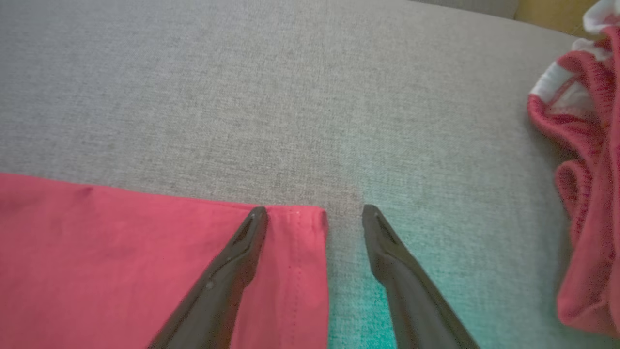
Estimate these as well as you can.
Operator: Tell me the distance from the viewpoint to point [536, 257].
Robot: I'd say 10.7 centimetres.
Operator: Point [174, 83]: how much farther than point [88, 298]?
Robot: My estimate is 3.9 centimetres.
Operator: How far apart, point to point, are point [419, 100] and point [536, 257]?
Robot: They're about 9.7 centimetres apart.
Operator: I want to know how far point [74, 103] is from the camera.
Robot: That's 11.8 centimetres.
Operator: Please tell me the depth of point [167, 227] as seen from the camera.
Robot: Looks like 9.9 centimetres.
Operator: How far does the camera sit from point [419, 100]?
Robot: About 13.3 centimetres from the camera.
